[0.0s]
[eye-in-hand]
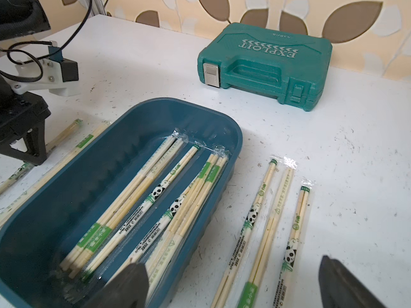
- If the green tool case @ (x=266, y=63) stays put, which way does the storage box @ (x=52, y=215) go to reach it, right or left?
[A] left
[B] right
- B
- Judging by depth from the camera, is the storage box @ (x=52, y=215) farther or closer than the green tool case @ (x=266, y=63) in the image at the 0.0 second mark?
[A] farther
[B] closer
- B
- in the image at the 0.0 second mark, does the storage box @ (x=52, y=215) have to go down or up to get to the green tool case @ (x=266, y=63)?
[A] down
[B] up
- B
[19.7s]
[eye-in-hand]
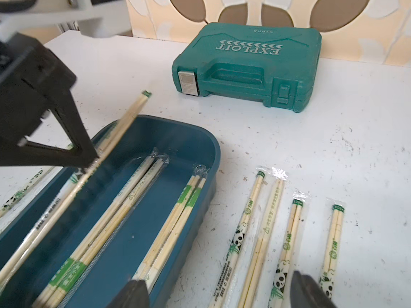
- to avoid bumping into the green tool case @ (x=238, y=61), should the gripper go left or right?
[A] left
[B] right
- A
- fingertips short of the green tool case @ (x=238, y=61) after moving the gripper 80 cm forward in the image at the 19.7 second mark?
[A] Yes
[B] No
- B
